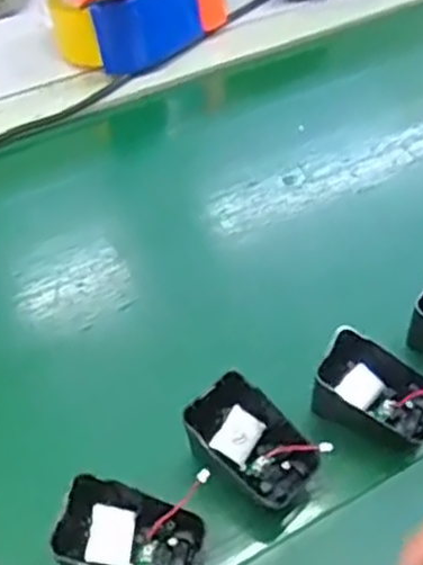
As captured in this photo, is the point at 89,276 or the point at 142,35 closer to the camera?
the point at 142,35

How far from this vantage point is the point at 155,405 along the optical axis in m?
0.813

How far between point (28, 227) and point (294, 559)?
48.2 cm

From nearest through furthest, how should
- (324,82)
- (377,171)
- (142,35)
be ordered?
(377,171) < (142,35) < (324,82)

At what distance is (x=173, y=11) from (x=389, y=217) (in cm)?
26.4

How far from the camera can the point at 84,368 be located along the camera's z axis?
0.798 metres

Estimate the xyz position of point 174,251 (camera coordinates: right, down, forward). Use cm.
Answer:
(-3.8, -3.2, 80.1)

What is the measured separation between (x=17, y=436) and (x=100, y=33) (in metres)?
0.388

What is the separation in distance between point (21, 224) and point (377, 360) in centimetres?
43.7

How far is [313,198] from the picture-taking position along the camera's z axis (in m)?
0.570

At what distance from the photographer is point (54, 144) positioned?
73.5 centimetres

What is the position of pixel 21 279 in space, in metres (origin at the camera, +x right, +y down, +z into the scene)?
(-0.187, -0.002, 0.766)

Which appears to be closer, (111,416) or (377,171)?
(377,171)

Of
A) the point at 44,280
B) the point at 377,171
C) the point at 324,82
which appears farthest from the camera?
the point at 324,82

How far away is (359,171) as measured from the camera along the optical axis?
0.592 metres

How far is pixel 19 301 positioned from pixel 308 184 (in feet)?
1.095

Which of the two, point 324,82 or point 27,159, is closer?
point 27,159

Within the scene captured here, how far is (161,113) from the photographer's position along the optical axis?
0.741 m

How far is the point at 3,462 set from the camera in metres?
0.753

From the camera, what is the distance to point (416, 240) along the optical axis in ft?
2.065

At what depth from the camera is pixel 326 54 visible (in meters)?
0.931

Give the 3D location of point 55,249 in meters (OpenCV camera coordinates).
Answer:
(-0.154, -0.033, 0.772)

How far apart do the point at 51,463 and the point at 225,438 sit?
1.365ft
